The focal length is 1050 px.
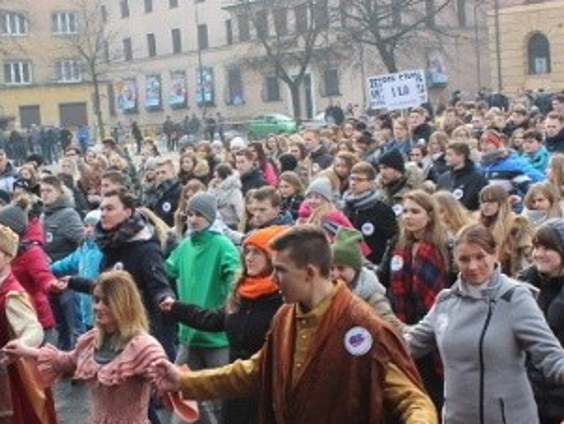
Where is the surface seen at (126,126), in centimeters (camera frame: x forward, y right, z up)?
(7212, -1077, 590)

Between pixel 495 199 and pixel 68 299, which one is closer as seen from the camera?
pixel 495 199

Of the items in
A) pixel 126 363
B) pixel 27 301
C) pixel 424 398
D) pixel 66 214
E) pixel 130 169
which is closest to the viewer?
pixel 424 398

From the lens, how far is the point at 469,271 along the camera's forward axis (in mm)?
5037

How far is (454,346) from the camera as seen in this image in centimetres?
510

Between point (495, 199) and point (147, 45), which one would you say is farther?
point (147, 45)

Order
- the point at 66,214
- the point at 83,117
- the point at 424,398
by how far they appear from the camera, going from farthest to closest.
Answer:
the point at 83,117 → the point at 66,214 → the point at 424,398

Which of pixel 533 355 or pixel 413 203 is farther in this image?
pixel 413 203

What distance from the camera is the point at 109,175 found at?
1091cm

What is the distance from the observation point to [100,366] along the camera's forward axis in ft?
17.1

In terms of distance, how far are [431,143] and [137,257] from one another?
6986 mm

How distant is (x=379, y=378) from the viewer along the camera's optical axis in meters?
4.29

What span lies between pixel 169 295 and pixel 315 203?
1.92 metres

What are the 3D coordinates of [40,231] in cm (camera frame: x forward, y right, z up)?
(1138, -266, -22)

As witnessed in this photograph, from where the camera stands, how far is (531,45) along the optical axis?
5686 cm

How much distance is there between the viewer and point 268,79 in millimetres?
68609

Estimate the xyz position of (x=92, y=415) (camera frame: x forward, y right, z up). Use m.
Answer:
(5.23, -0.96, -1.03)

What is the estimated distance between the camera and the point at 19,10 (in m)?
64.6

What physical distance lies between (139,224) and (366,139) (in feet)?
31.3

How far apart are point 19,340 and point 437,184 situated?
7102mm

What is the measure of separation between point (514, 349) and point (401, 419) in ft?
3.41

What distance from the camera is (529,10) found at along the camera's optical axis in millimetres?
56097

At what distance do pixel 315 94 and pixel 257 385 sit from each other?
204 ft
